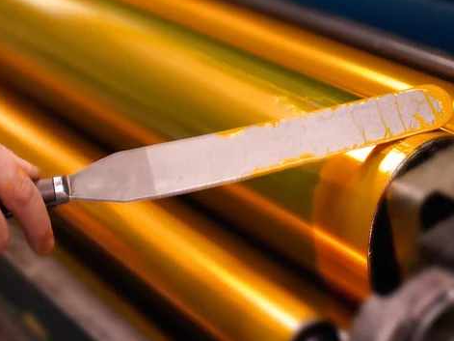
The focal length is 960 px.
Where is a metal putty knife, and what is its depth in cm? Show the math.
Position in the image: (250, 151)
Edges: (3, 209), (450, 104)
Size in the image = sqrt((450 - 3)^2 + (209 - 104)^2) = 459 px
Real size: about 27.2 cm
Depth = focal length * real size / size in the image = 960 * 27.2 / 459 = 56.9 cm
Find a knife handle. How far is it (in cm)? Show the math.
Position in the image: (47, 193)
Edges: (0, 208), (67, 185)
Size in the image = sqrt((67 - 0)^2 + (208 - 185)^2) = 71 px
Real size: about 4.3 cm
Depth = focal length * real size / size in the image = 960 * 4.3 / 71 = 58.1 cm
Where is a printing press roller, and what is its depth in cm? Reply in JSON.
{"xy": [175, 99], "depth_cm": 66.5}
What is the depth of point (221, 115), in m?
0.638
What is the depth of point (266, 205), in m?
0.620
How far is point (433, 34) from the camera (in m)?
0.746
